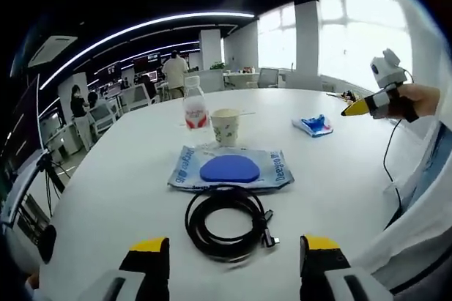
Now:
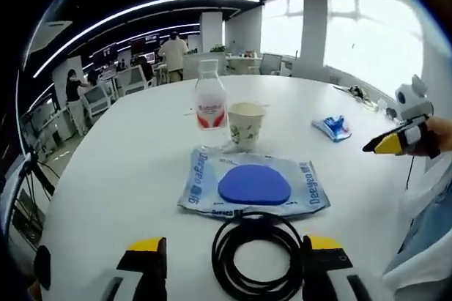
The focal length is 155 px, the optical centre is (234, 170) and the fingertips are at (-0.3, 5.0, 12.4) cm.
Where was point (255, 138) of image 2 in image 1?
[234, 136]
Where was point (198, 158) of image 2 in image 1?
[186, 152]
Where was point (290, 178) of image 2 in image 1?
[260, 163]
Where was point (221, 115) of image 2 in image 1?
[204, 118]
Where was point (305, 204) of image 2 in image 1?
[271, 181]
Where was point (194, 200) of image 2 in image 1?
[180, 180]
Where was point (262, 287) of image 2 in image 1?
[228, 243]
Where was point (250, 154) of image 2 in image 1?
[228, 148]
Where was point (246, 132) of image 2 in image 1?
[225, 131]
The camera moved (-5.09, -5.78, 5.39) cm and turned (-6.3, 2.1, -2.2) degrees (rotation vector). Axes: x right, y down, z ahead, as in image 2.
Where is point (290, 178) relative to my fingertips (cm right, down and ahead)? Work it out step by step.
In image 1: (260, 163)
Lens distortion: too large to triangulate
Depth ≈ 24.6 cm
Right of the camera ≈ 9.3 cm
Down from the camera ≈ 1.3 cm
From the fingertips = (right, down, depth) - fingertips = (9.3, 1.3, 24.6) - (-0.3, 5.0, 12.4) = (9.6, -3.7, 12.2) cm
Would closing now pinch that exact spot? no
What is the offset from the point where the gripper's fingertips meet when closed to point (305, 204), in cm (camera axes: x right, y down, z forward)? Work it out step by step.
In image 1: (271, 181)
Lens distortion: too large to triangulate
Depth ≈ 20.7 cm
Right of the camera ≈ 10.3 cm
Down from the camera ≈ 5.1 cm
From the fingertips = (right, down, depth) - fingertips = (10.3, 5.1, 20.7) - (-0.3, 5.0, 12.4) = (10.6, 0.1, 8.3) cm
Would closing now pinch that exact spot? no
